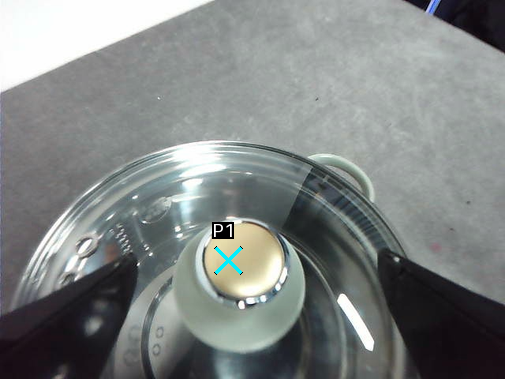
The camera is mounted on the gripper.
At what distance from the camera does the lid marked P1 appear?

6.8 inches

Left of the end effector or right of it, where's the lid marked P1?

Left

